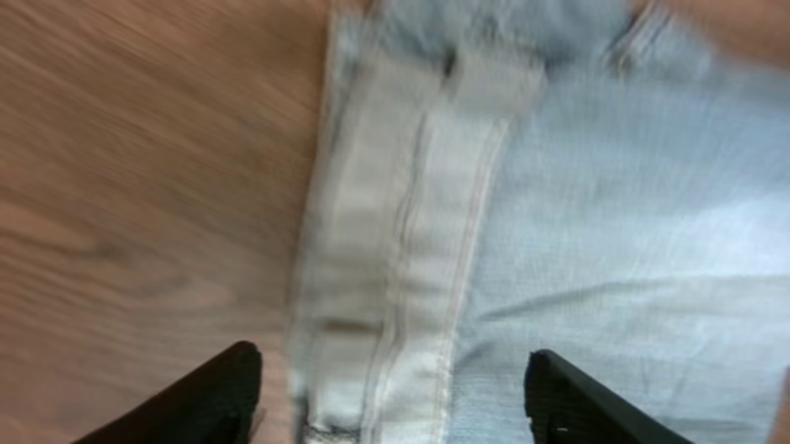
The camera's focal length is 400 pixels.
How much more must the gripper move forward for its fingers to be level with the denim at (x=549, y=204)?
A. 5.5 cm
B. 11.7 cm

B

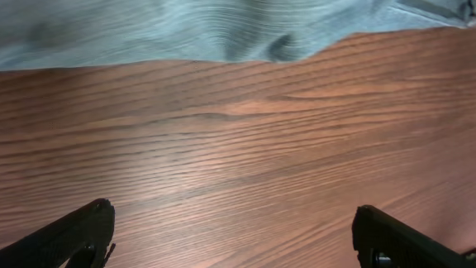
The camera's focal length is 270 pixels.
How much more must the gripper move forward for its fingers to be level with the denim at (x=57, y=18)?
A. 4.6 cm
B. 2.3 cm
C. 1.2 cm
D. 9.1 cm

D

